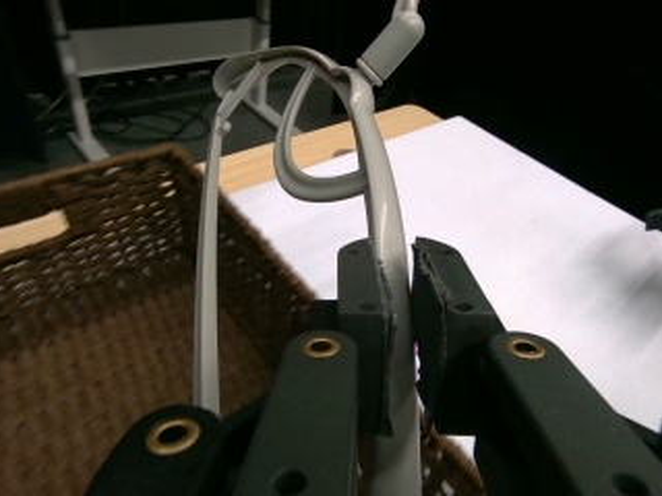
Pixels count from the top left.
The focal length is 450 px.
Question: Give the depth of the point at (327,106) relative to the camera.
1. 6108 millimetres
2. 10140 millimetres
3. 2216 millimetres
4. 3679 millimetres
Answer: 3. 2216 millimetres

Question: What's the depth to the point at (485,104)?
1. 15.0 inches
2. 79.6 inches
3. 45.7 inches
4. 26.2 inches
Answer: 3. 45.7 inches

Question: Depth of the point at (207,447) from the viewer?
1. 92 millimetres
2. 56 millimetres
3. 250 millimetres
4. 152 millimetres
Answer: 2. 56 millimetres

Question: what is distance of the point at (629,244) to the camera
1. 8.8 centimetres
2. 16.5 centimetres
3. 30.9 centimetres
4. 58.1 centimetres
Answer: 4. 58.1 centimetres

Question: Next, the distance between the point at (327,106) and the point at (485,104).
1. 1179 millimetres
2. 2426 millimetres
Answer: 1. 1179 millimetres

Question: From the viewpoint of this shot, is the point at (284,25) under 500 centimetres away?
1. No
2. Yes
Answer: 2. Yes

